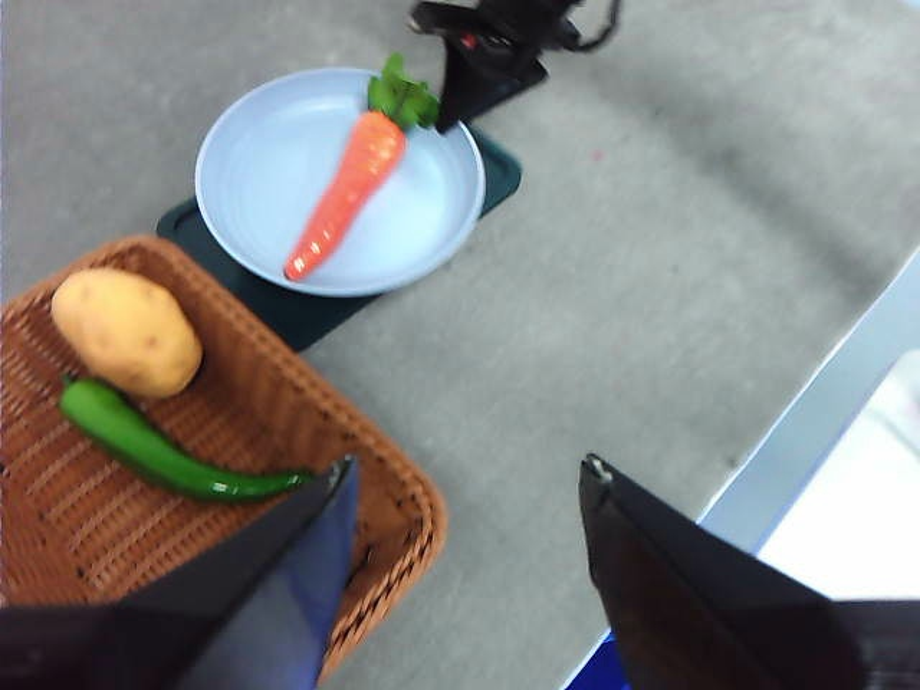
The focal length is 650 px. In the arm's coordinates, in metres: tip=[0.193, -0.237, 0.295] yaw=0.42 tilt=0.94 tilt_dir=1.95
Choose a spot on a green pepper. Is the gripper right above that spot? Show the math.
Green pepper: pixel (160, 446)
Going straight down, the gripper lands at: (444, 669)
Error right in the image ≈ -0.167 m
Error up in the image ≈ 0.111 m
Image right, in the arm's axes = (cos(yaw), sin(yaw)) = (cos(0.42), sin(0.42)) = (0.913, 0.408)
Image up, in the arm's axes = (-sin(yaw), cos(yaw)) = (-0.408, 0.913)
Move = error right × image right + error up × image up = -0.167 × (0.913, 0.408) + 0.111 × (-0.408, 0.913) = (-0.198, 0.033) m
Goal = tip + move = (0.193, -0.237) + (-0.198, 0.033) = (-0.005, -0.204) m
Length of the move = √((-0.198)² + 0.033²) = 0.201 m
Lined up (within 0.02 m)? 0.201 ≥ 0.02, so no
